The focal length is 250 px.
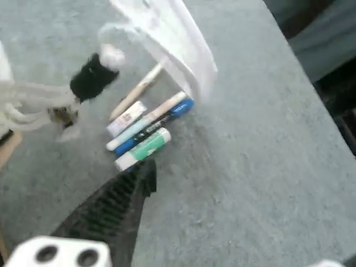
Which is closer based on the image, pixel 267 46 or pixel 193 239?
pixel 193 239

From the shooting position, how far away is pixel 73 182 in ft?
0.916

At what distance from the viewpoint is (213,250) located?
308 millimetres

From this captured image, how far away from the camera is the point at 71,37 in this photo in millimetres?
327

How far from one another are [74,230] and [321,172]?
0.432 meters

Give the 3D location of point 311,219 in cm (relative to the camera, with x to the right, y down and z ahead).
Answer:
(20.4, 13.2, 37.8)

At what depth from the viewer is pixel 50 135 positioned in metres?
0.286

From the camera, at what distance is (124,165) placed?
294 mm

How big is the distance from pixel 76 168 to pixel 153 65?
17.6cm

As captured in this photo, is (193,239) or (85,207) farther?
(193,239)

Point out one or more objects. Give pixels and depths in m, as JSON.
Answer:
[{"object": "cream stick", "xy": [136, 91], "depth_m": 0.336}, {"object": "green-and-white stick", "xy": [143, 149], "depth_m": 0.305}, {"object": "blue pen", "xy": [180, 107], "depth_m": 0.346}]

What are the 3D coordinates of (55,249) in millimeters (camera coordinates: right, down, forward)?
(-35, 35, 74)

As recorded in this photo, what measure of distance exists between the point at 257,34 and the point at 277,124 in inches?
6.99

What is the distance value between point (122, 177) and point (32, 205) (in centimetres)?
19.6

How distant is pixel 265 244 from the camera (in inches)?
13.22

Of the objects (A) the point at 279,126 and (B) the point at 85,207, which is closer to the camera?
(B) the point at 85,207

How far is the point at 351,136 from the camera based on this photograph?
136.4 cm

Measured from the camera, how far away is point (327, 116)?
469mm
